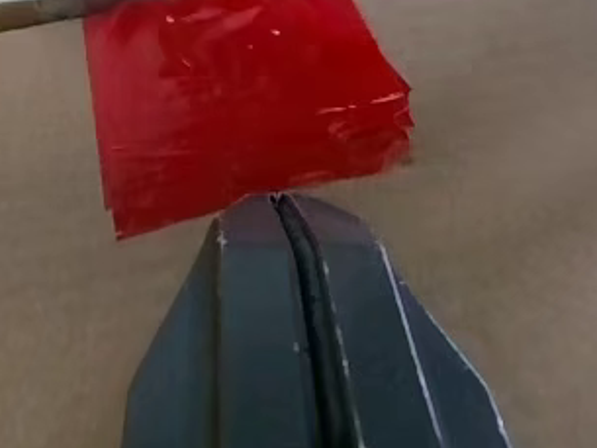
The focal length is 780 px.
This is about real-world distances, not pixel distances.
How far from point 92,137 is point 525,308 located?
0.06 m

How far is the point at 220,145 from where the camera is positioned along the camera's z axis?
0.366 ft

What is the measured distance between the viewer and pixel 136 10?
0.411 feet

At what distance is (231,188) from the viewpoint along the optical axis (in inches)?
4.23

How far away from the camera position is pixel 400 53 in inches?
4.89

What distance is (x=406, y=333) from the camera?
0.07m

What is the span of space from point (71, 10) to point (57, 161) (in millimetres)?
31

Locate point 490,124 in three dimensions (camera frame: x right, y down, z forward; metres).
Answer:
(0.029, -0.015, 0.119)

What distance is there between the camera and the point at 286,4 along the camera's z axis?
127mm

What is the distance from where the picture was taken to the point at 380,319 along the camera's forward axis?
0.227 feet

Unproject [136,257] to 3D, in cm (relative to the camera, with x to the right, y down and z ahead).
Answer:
(-2.2, 0.4, 10.2)

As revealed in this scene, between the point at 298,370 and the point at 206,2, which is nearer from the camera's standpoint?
the point at 298,370

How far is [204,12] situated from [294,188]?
3.7cm

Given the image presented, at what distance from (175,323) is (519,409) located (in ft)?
0.15

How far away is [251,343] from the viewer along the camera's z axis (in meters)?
0.07

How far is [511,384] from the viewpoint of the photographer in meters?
0.10

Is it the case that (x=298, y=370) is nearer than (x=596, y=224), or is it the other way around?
(x=298, y=370)

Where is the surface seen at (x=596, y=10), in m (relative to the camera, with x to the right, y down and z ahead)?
(0.051, -0.037, 0.136)

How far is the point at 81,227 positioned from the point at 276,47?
43 millimetres
